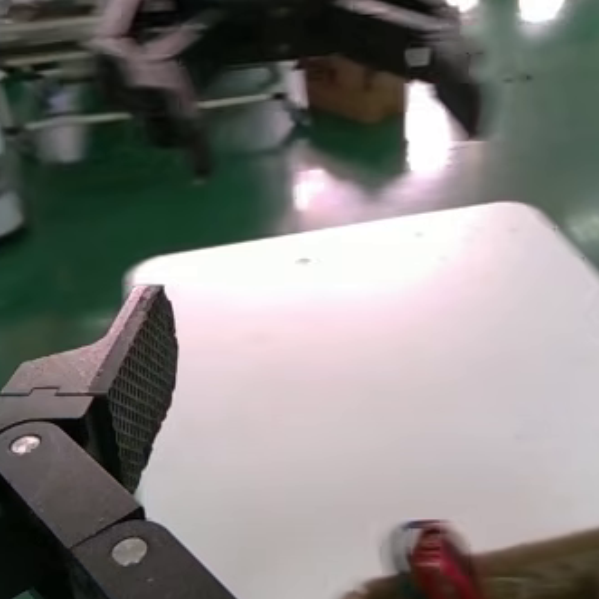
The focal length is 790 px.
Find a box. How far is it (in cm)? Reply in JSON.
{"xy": [353, 93], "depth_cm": 286.8}
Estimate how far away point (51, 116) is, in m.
2.937
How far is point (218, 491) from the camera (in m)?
0.676
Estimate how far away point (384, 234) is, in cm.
103.1
